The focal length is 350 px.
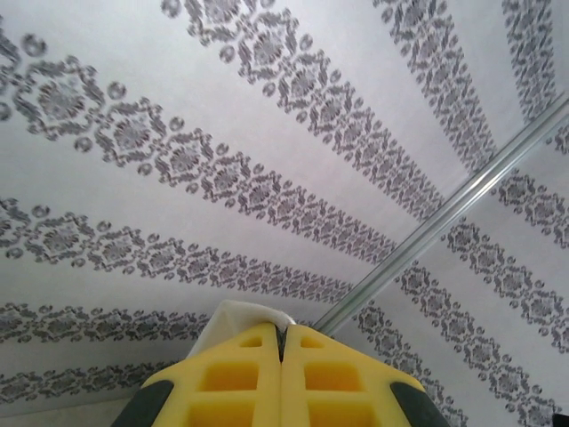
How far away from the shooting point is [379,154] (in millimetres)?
515

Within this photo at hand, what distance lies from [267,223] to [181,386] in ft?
1.42

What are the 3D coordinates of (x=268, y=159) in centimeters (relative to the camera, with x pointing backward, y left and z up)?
(-41.4, 1.2, 6.7)

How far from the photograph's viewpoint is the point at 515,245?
658 millimetres

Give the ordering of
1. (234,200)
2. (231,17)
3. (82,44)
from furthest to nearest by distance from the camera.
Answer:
(234,200) → (231,17) → (82,44)

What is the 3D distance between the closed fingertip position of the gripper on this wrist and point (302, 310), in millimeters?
691

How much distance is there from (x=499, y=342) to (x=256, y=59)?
65.1 centimetres

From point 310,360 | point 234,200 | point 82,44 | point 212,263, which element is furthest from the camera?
point 212,263

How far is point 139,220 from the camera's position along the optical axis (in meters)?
0.38

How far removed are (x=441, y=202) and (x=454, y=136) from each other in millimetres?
187

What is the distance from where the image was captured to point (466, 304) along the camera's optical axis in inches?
26.93

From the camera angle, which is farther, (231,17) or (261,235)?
(261,235)

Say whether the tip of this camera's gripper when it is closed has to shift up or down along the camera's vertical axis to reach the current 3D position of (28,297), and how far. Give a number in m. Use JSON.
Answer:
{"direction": "down", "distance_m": 0.054}

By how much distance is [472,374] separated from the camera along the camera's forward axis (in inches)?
25.56

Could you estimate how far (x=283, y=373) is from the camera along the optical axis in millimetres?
67

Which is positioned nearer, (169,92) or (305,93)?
(169,92)

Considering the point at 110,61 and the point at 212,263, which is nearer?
the point at 110,61

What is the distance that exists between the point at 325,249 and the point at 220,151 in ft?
1.05

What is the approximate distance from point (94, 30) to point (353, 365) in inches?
10.98

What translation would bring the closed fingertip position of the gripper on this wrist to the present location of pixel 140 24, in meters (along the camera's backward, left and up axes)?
(-0.163, 0.103, 0.176)

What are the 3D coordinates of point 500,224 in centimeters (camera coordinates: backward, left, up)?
(-68.2, -43.6, -1.6)

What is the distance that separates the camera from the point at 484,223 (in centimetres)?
69.9

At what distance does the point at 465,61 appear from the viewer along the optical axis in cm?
46.9

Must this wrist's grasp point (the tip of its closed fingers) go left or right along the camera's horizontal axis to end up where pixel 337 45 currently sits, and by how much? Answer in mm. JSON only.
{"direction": "right", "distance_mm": 59}

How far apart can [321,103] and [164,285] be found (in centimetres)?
31.1

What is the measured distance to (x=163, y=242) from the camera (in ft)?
1.38

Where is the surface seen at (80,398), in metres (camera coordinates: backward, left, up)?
(-0.559, 0.320, -0.293)
